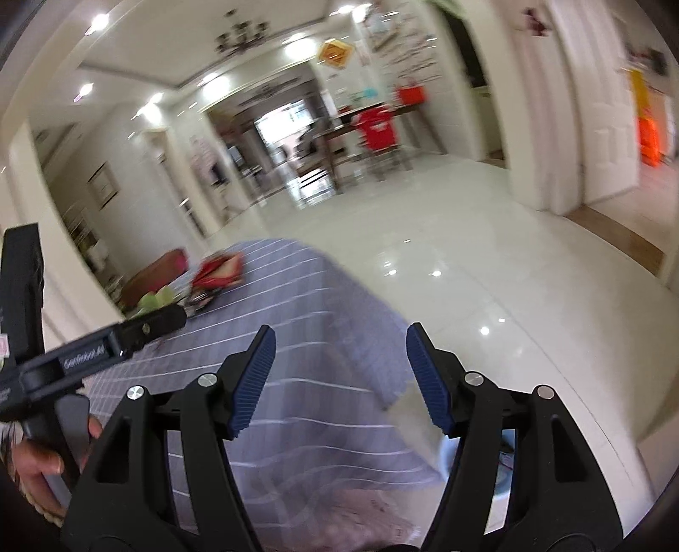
camera-to-spot at column 366, row 108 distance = 3.79 m
depth of the spot at column 313, row 186 = 3.69 m
viewer distance to the spot at column 388, row 237 = 1.81 m
closer: the spot at column 428, row 63 or the spot at column 305, row 207 = the spot at column 428, row 63
nearer to lens (the spot at column 521, row 186 / the spot at column 313, row 69) = the spot at column 521, row 186
